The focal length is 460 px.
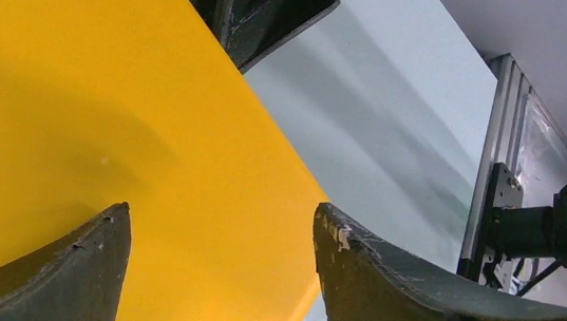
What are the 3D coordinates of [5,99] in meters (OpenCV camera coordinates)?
(-0.084, -0.018, 0.127)

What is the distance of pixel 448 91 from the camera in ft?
2.076

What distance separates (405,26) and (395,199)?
22.7cm

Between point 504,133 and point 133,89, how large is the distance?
667mm

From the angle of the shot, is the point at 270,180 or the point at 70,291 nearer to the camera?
the point at 70,291

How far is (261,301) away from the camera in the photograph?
7.01 inches

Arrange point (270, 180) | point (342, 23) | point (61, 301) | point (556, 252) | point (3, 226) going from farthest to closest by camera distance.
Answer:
point (556, 252) > point (342, 23) > point (270, 180) > point (3, 226) > point (61, 301)

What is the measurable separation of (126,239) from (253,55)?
128mm

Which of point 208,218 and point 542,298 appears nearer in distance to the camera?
point 208,218

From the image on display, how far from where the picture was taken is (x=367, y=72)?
52.1 cm

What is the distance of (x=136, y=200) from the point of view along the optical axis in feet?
0.496

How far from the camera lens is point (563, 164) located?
84.3cm

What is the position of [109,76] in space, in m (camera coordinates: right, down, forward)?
(-0.061, -0.029, 0.152)

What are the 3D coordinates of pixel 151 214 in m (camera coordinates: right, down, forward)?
(-0.046, 0.019, 0.154)

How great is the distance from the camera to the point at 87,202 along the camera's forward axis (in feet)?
0.455

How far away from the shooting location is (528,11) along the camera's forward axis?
711 millimetres

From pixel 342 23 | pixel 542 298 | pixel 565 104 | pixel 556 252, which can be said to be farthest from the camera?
pixel 565 104

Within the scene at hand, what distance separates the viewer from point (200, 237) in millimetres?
165

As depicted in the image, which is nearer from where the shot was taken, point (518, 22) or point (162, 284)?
point (162, 284)

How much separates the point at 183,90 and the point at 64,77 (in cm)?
4.5

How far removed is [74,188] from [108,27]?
0.059 metres

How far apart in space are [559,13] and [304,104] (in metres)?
0.477

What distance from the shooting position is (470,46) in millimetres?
703
